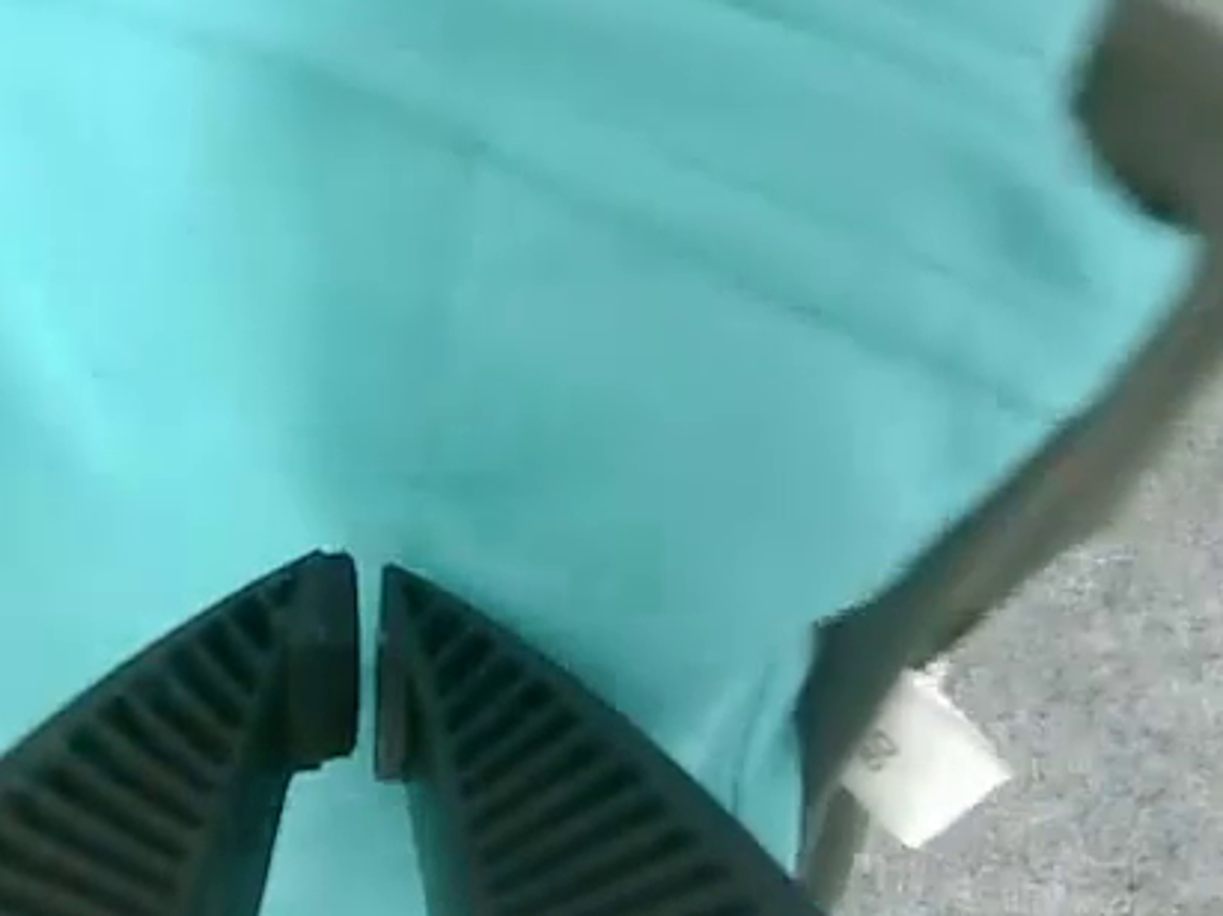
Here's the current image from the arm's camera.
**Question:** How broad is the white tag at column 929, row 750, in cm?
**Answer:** 1.4 cm

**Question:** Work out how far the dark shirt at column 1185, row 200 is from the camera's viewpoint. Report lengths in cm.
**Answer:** 13.5 cm

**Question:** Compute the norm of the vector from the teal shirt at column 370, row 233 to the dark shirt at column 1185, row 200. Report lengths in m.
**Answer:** 0.082 m

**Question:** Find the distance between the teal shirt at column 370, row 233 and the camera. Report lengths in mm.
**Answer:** 140 mm

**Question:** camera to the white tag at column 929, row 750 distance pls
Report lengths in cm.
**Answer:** 14.0 cm

